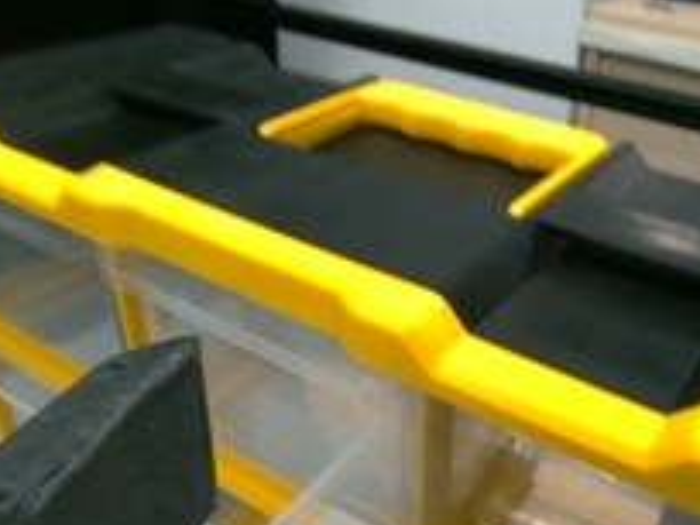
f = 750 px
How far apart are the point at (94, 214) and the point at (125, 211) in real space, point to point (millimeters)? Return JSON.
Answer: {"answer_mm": 12}
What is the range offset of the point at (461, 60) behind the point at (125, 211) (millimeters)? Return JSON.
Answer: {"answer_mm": 958}
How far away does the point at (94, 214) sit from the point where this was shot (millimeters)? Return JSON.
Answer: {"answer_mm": 235}
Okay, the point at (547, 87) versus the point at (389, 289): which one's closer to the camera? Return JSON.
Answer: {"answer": "point at (389, 289)"}
